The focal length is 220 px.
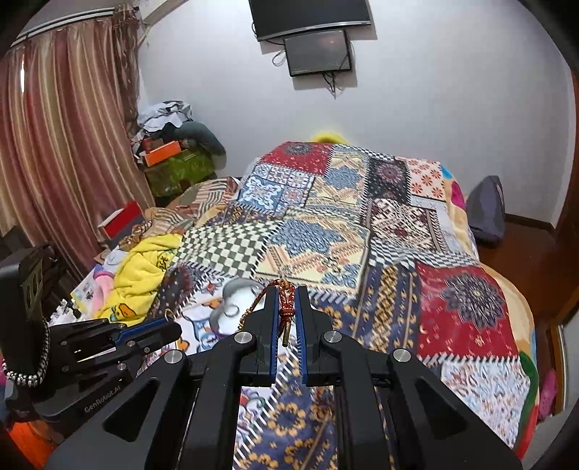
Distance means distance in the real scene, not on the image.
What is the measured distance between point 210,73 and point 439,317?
1.94 metres

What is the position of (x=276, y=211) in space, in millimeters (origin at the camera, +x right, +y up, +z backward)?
(-18, 82, -654)

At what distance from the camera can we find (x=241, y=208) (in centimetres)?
64.9

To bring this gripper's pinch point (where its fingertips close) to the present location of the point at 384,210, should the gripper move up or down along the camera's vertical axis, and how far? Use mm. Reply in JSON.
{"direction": "up", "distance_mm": 119}

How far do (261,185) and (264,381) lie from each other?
0.68 meters

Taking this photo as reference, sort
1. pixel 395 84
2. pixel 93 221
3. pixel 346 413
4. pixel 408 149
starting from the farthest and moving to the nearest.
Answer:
pixel 93 221
pixel 408 149
pixel 395 84
pixel 346 413

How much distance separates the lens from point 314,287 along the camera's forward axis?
1.025 ft

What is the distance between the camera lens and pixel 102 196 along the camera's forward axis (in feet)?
4.57

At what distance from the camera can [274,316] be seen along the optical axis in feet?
0.30

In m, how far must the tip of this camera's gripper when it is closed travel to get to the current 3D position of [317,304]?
0.18

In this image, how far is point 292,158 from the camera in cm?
76.3

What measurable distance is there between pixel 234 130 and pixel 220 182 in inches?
27.51

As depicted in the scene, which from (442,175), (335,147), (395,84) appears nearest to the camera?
(442,175)

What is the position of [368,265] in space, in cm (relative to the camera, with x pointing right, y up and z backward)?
(13.3, -4.1, -32.8)

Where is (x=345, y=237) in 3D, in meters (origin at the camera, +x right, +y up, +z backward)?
(0.115, 0.003, -0.399)

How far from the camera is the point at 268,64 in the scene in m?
1.17

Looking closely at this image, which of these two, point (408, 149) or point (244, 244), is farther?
point (408, 149)

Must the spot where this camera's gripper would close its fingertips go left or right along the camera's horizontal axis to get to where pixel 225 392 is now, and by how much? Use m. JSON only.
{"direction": "left", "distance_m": 0.017}

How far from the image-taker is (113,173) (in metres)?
1.42

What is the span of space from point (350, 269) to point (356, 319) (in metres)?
0.08

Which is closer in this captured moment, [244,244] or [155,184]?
[244,244]

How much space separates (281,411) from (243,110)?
1.74 m

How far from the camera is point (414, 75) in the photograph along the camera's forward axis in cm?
87.9

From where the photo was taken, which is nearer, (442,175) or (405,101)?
(442,175)

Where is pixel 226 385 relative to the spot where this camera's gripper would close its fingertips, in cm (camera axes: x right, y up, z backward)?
(-1.8, -0.6, 7.5)

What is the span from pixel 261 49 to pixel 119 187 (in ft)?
5.08

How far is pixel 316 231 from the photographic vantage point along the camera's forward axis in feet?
1.37
